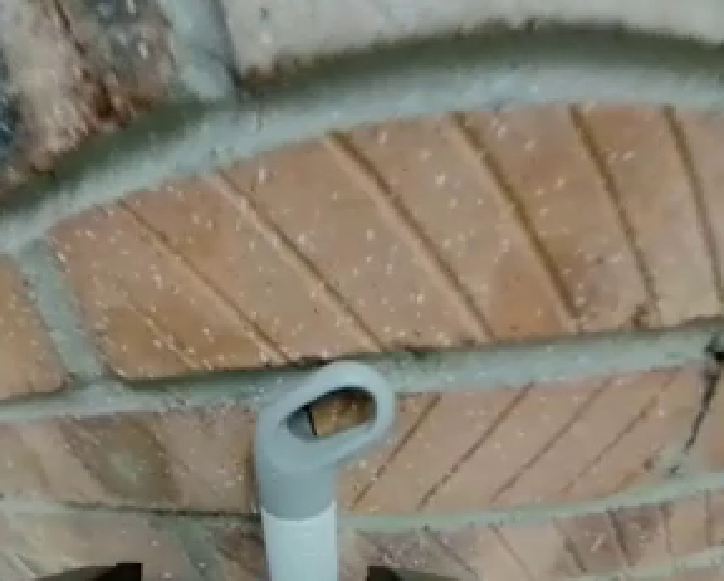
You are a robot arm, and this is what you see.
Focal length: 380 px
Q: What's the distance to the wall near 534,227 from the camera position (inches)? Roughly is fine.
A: Somewhere near 3 in.
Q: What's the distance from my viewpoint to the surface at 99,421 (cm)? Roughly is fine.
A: Maybe 10 cm.
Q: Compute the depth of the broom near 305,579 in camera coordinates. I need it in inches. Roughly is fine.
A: 3 in or so.
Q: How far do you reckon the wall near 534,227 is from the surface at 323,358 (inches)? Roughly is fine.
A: Best guess: 2 in.
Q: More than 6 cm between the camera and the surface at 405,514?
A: Yes.
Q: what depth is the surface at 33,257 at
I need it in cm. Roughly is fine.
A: Close to 8 cm.
